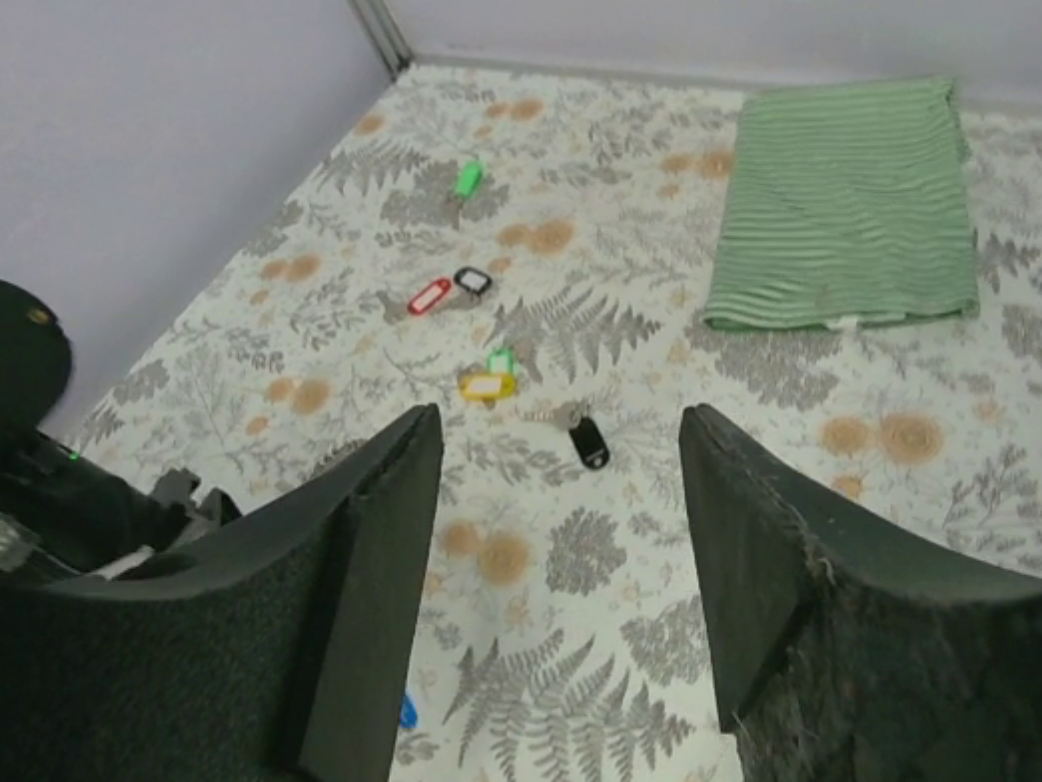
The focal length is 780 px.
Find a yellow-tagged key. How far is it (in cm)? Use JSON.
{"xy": [482, 388], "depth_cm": 64.2}
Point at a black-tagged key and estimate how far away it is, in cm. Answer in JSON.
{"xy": [591, 447], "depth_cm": 57.9}
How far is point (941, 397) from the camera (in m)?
0.526
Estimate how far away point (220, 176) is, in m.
0.920
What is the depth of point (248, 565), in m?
0.073
